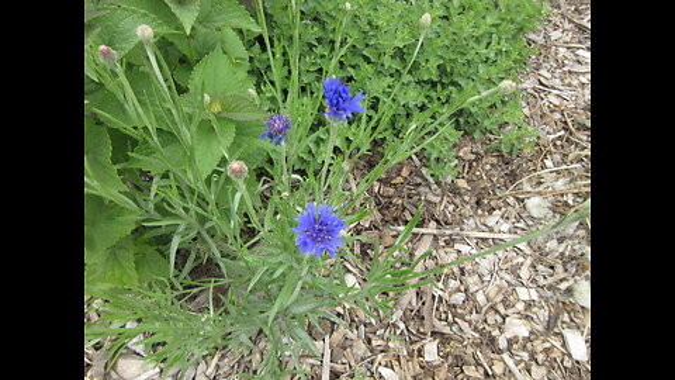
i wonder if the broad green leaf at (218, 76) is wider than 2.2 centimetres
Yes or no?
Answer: yes
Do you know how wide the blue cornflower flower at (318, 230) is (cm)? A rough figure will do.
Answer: 4
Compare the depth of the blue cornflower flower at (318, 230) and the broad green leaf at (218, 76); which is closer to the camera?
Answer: blue cornflower flower
